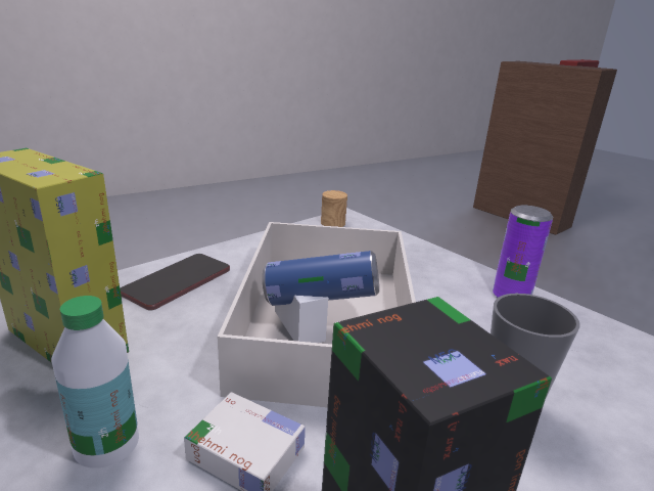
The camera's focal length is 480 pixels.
Q1. Find the depth of the phone at (174, 281). In millimetres, please. Format: JSON
A1. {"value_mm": 684}

Q2. Compute the depth of the box at (245, 444) in camera coordinates. In millimetres, please. Format: JSON
A2. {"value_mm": 405}

Q3. From the camera's point of view, which is nearer: the point at (27, 365) or the point at (527, 471)? Format: JSON
A3. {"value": "point at (527, 471)"}

